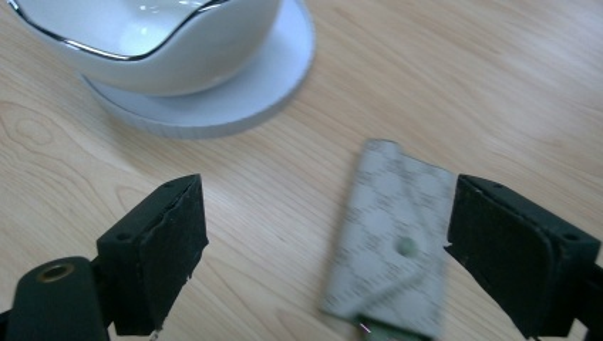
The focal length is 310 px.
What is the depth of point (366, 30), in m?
0.260
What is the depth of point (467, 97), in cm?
24.6
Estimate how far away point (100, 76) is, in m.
0.147
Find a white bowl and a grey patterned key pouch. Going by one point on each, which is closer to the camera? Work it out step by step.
White bowl: pixel (159, 47), depth ~ 13.2 cm
Grey patterned key pouch: pixel (386, 280), depth ~ 15.5 cm
Compare the depths: 13.2 < 15.5
Closer to the camera: white bowl
